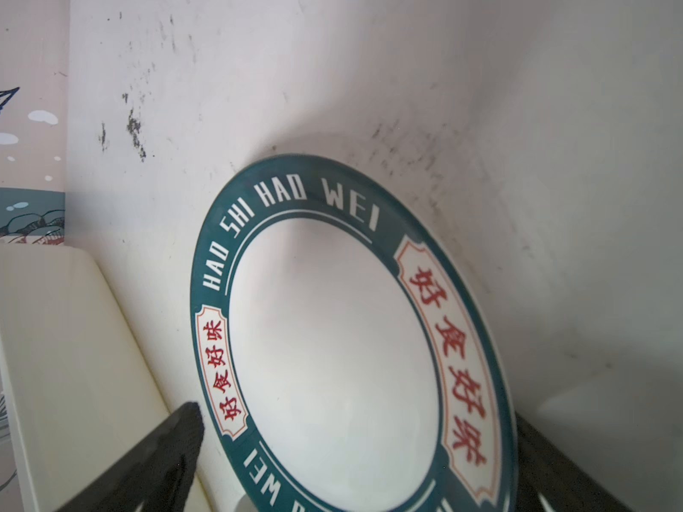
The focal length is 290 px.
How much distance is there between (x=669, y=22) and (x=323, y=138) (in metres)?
0.101

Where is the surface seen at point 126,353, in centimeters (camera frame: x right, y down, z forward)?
(-21.1, 9.0, 28.5)

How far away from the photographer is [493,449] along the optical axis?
84 millimetres

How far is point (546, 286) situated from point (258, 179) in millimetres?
118

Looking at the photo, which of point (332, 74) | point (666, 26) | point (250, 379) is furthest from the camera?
point (250, 379)

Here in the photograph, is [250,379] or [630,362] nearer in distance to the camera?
[630,362]

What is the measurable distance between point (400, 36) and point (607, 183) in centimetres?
7.6

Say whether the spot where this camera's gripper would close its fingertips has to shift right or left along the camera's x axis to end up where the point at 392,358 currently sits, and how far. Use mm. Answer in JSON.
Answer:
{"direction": "right", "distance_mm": 20}

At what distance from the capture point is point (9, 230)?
0.449 meters

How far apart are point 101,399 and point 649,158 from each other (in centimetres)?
34.7

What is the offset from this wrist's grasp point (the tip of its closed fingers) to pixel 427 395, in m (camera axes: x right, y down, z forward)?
(0.031, -0.002, 0.009)

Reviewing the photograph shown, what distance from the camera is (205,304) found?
7.34 inches

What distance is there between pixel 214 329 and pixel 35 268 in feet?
0.876

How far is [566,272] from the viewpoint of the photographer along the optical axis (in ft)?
0.255

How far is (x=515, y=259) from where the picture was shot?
8.5 centimetres

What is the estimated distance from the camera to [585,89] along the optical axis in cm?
7.0

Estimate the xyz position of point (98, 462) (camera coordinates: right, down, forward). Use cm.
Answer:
(-17.5, 13.9, 21.0)

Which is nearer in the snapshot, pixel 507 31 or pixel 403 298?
pixel 507 31

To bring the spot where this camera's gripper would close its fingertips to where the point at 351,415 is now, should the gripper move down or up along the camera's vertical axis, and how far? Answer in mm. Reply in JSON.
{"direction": "down", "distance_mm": 18}

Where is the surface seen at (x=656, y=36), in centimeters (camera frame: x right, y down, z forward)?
(7.0, -4.5, 6.2)

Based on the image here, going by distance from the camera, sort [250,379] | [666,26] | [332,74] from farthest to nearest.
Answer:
[250,379], [332,74], [666,26]

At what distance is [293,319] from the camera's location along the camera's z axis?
0.145 m

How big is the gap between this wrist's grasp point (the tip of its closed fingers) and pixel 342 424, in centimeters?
4.6

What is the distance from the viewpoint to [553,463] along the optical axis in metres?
0.068

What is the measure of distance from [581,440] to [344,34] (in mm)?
149

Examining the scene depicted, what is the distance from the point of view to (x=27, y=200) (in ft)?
1.433

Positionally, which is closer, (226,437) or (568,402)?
(568,402)
